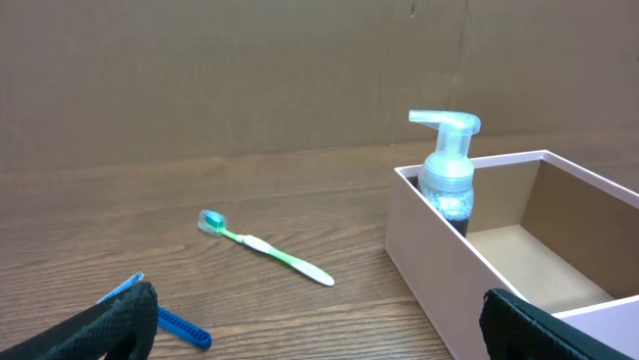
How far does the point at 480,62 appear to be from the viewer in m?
0.606

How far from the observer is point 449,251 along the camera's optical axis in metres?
0.246

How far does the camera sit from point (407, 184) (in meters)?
0.302

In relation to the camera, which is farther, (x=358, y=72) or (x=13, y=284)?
(x=358, y=72)

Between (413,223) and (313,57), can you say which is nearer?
(413,223)

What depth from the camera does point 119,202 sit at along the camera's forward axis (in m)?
0.470

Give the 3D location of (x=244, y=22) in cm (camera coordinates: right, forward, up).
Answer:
(-11.6, 50.9, 24.1)

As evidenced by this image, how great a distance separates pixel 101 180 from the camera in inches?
20.83

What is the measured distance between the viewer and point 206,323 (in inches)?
11.44

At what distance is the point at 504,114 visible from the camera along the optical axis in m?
0.665

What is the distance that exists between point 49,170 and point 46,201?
0.117 m

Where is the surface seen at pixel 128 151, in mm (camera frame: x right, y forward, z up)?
(-329, 571, 49)

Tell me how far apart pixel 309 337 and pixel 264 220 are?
179mm

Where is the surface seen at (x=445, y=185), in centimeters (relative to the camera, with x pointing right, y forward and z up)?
(10.5, 27.3, -0.4)

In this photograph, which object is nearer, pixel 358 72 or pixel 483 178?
pixel 483 178

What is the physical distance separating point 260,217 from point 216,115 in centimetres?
23.2

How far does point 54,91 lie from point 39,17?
10.2 cm

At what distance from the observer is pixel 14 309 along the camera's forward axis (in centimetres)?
30.5

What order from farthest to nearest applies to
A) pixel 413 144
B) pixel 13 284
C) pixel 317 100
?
pixel 413 144, pixel 317 100, pixel 13 284

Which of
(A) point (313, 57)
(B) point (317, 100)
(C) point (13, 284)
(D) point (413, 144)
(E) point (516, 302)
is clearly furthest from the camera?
(D) point (413, 144)

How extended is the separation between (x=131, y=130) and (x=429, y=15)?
21.03 inches

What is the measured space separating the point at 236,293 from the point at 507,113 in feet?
2.055

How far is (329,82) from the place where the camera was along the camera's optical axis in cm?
57.4
